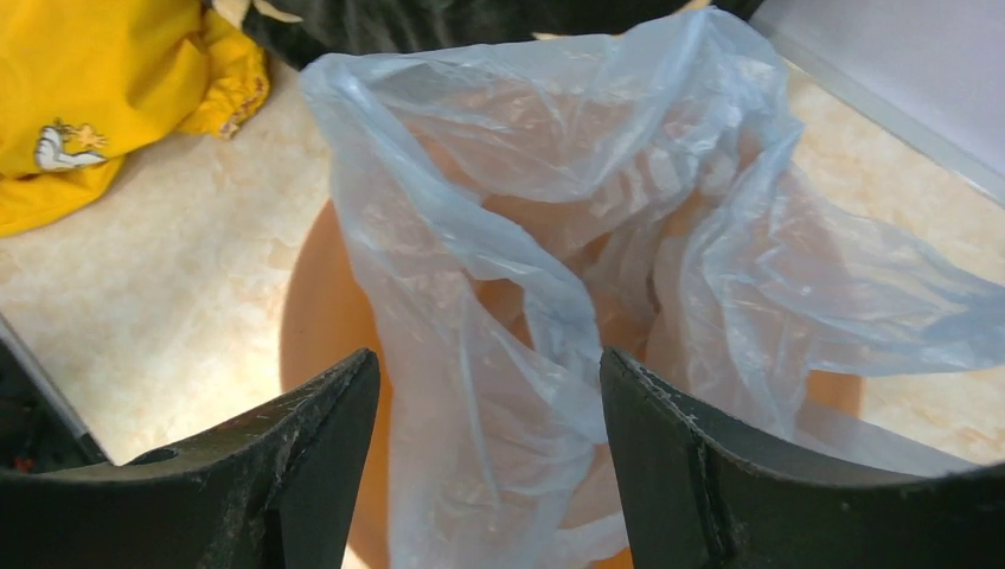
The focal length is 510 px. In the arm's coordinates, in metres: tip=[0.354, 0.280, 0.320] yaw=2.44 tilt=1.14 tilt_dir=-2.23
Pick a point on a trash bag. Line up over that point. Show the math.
Trash bag: at (535, 196)
Going straight down, the gripper lands at: (500, 371)
Error right in the image ≈ 0.013 m
Error up in the image ≈ 0.073 m
Image right, in the arm's axes = (cos(yaw), sin(yaw)) = (cos(2.44), sin(2.44)) = (-0.764, 0.645)
Image up, in the arm's axes = (-sin(yaw), cos(yaw)) = (-0.645, -0.764)
Move = error right · image right + error up · image up = 0.013 · (-0.764, 0.645) + 0.073 · (-0.645, -0.764) = (-0.057, -0.047) m
Target = tip + move = (0.354, 0.280) + (-0.057, -0.047) = (0.297, 0.233) m
Length of the move = √((-0.057)² + (-0.047)²) = 0.074 m
Lined up already (within 0.02 m)? 0.074 ≥ 0.02, so no
